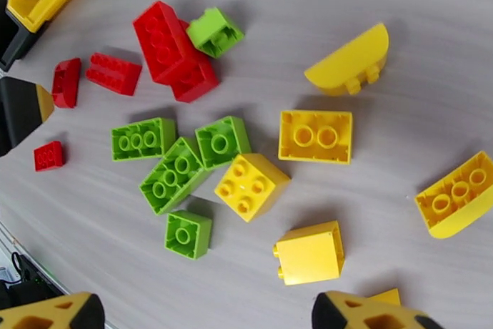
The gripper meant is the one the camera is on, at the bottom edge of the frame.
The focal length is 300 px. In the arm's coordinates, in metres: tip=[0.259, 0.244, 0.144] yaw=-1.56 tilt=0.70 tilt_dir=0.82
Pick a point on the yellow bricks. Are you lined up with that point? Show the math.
Yellow bricks: pixel (315, 136)
Where the gripper would land, going straight down: (304, 238)
Offset right in the image: about 0.003 m
Offset up in the image: about 0.064 m
Image right, in the arm's axes = (cos(yaw), sin(yaw)) = (cos(-1.56), sin(-1.56)) = (0.011, -1.000)
Image up, in the arm's axes = (-sin(yaw), cos(yaw)) = (1.000, 0.011)
Move = offset right * image right + offset up * image up = 0.003 * (0.011, -1.000) + 0.064 * (1.000, 0.011) = (0.064, -0.002) m
Target = tip + move = (0.259, 0.244) + (0.064, -0.002) = (0.323, 0.242) m
Length of the move = sqrt(0.064^2 + (-0.002)^2) = 0.064 m
Lined up (within 0.02 m)? 0.064 >= 0.02, so no
